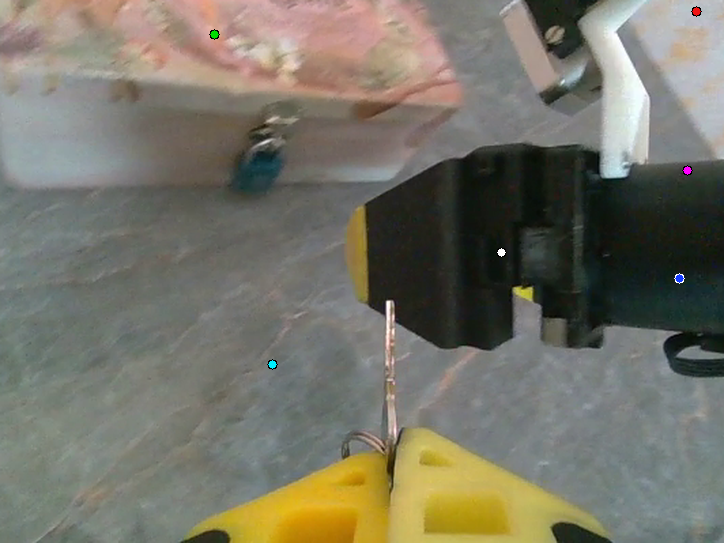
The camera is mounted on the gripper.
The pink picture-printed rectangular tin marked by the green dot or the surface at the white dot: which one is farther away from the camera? The pink picture-printed rectangular tin marked by the green dot.
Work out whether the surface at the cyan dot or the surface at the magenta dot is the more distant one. The surface at the cyan dot.
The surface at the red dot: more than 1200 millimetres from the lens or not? No.
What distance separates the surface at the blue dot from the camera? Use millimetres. About 146 millimetres.
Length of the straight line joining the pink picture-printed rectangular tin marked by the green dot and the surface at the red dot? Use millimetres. About 750 millimetres.
